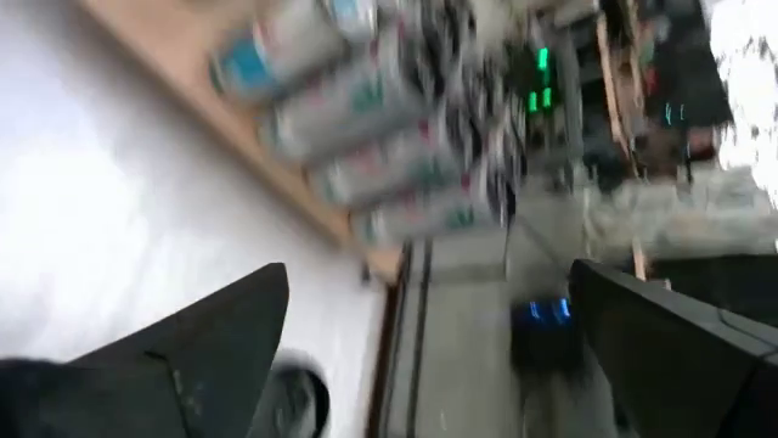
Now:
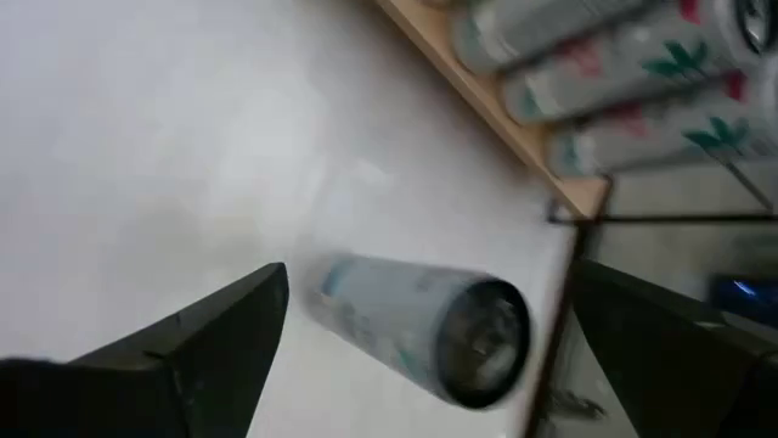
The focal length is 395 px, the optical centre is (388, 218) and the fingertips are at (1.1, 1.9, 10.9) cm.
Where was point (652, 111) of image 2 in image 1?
[420, 198]
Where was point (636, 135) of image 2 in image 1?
[412, 215]
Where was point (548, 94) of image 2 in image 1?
[344, 187]
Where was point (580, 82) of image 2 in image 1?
[366, 178]
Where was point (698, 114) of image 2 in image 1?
[449, 202]
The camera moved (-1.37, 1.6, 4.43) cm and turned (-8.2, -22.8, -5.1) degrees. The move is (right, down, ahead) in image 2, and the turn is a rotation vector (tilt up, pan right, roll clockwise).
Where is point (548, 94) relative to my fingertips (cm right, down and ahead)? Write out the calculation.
Same point in image 1: (344, 187)
Lens distortion: small
Without the rotation = (344, 187) rotated by (8.2, 22.8, 5.1) degrees = (511, 129)
Shift in x = 511 - 548 = -37 px
Pixels from centre = 511 - 388 = 123 px
Depth = (focal length · move right - pixels from centre · move ahead) / shift = (395 · (-1.37) - 123 · 4.43) / (-37) = (-541.15 - 544.89) / (-37) = -1086.04 / (-37) = 29.4 cm
Right of the camera ≈ 12.1 cm
Down from the camera ≈ -9.4 cm
From the fingertips = (right, down, depth) - fingertips = (12.1, -9.4, 29.4) - (1.1, 1.9, 10.9) = (11.0, -11.3, 18.5) cm
Would the fingertips close on that exact spot? no
